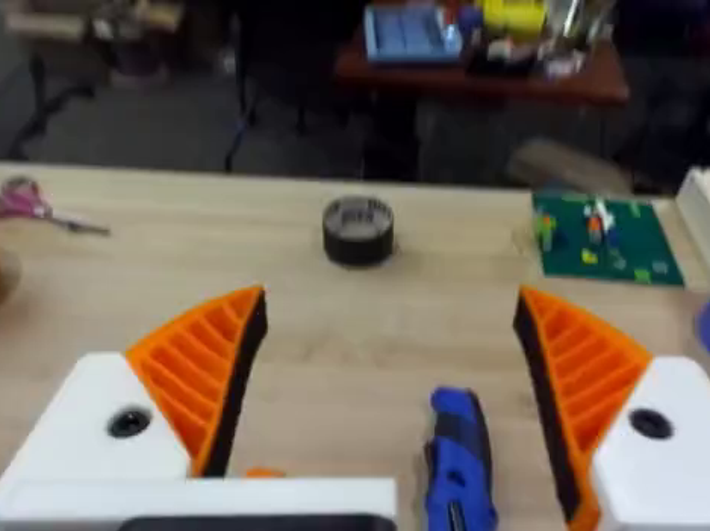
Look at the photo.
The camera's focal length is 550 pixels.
1. The black tape roll at [359, 218]: how wide in mm?
78mm
2. What depth would a depth sensor at the camera report for the black tape roll at [359, 218] in mm?
646mm
